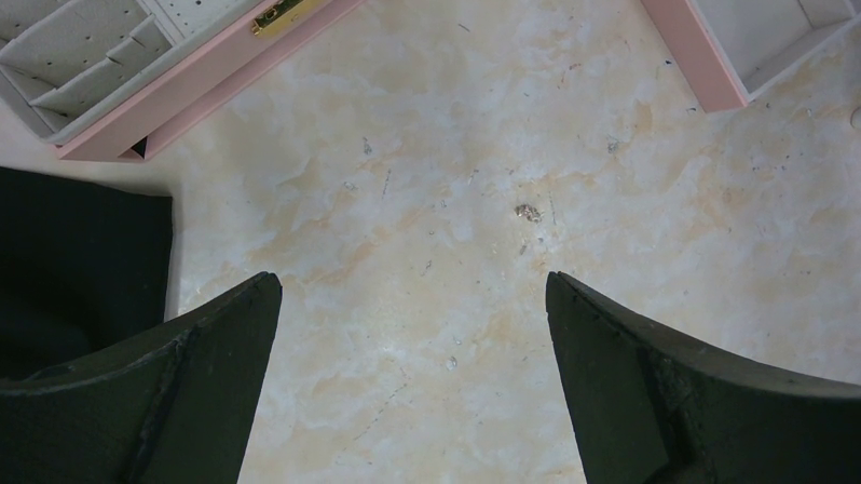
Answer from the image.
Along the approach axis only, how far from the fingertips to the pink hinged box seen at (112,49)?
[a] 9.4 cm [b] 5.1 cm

[a] 9.4 cm

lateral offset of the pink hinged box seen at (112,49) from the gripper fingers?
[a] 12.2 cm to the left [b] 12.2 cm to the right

[a] 12.2 cm to the left

